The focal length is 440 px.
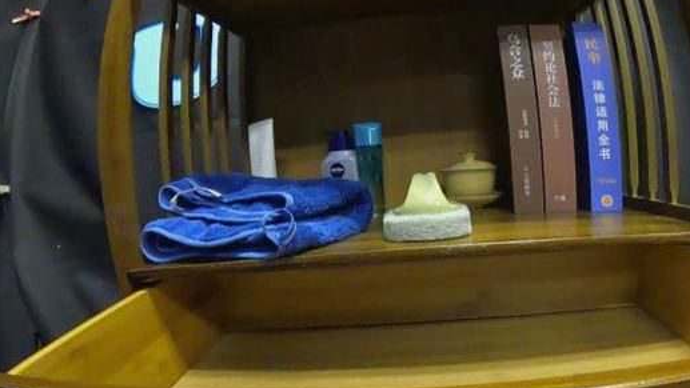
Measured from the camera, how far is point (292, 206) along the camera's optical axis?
1.178 feet

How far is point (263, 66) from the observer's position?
69.8 centimetres

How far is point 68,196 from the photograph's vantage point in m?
1.096

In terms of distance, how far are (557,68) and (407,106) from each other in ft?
0.807

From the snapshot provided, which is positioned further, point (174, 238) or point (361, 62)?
point (361, 62)

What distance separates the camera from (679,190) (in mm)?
372

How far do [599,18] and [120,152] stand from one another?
23.92 inches

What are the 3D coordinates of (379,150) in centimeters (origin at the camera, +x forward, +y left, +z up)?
(58.7, -4.4, 6.9)

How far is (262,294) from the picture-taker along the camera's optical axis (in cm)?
45.2

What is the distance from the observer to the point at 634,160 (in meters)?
0.449

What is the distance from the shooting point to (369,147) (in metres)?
0.580

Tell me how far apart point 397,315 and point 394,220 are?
5.67 inches

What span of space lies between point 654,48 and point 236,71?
0.580 meters

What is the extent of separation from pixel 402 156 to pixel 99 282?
969 millimetres

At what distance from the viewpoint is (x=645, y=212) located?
1.322 ft

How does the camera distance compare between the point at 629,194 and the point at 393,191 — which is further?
the point at 393,191

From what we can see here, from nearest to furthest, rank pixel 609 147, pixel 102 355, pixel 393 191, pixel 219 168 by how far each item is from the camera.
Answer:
pixel 102 355 < pixel 609 147 < pixel 219 168 < pixel 393 191

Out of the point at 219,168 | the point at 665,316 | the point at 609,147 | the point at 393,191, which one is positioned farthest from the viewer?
the point at 393,191

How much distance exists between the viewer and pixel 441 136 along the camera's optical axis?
2.116 feet

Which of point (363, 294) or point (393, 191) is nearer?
point (363, 294)

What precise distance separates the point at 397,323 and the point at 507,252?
0.597 ft

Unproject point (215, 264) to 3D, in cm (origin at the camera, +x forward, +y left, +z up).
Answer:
(34.1, 10.6, -6.0)

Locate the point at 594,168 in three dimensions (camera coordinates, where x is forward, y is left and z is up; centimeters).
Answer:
(43.6, -27.4, 4.6)
